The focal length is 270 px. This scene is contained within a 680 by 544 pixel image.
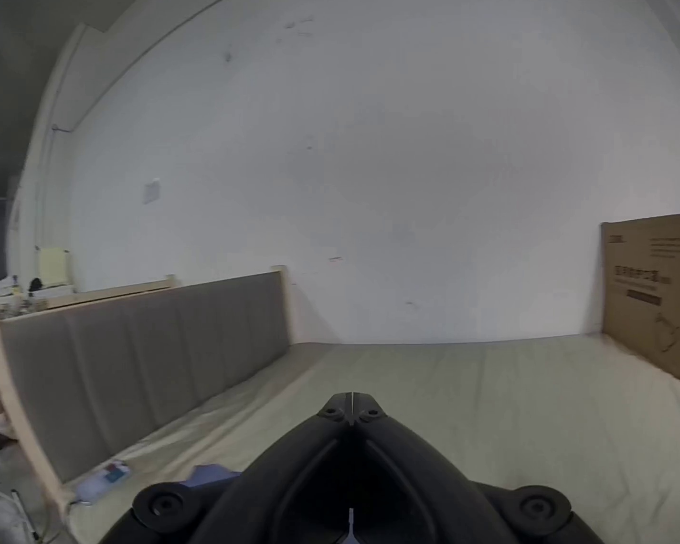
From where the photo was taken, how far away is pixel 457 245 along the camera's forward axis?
41.50 inches

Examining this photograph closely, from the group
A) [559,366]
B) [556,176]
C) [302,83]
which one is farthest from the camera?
[302,83]

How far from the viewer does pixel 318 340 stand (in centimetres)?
129.2

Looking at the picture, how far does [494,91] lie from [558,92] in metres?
0.34

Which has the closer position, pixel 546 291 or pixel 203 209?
pixel 546 291

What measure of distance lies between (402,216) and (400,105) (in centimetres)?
52.6

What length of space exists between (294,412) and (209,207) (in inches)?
49.28

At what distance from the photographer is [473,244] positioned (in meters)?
1.03

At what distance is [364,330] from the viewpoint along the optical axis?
1213mm

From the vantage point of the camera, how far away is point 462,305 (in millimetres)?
1064

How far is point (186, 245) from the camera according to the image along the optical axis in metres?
1.52

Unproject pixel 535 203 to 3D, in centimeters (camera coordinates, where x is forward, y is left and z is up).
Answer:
(92.4, -81.7, 29.5)

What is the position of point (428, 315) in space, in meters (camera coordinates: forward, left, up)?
(1.115, -0.377, -0.186)

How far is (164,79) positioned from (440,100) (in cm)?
210.6

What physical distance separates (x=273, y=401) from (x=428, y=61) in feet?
5.04

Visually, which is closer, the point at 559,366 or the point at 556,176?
the point at 559,366

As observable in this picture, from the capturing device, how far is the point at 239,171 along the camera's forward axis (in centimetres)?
135.2

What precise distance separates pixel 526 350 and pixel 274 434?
906mm

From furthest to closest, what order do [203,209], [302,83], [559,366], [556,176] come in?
1. [203,209]
2. [302,83]
3. [556,176]
4. [559,366]

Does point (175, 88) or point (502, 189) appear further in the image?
point (175, 88)

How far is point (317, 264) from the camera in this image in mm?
1261

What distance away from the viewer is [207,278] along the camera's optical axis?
1487mm

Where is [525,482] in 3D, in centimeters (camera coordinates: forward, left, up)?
(29.2, -30.8, -35.6)
